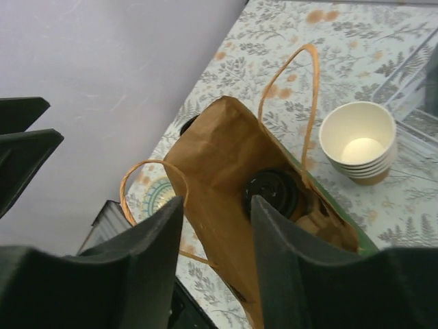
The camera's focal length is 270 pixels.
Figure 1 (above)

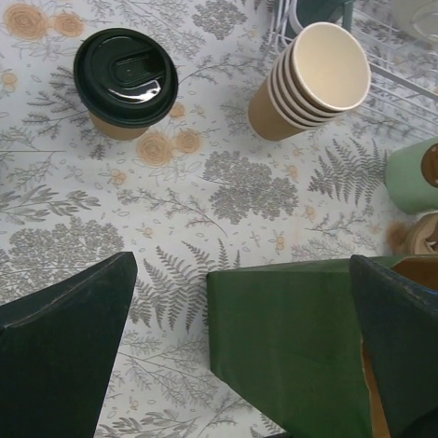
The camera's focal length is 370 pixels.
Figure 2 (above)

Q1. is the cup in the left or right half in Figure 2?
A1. left

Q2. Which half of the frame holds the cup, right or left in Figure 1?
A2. right

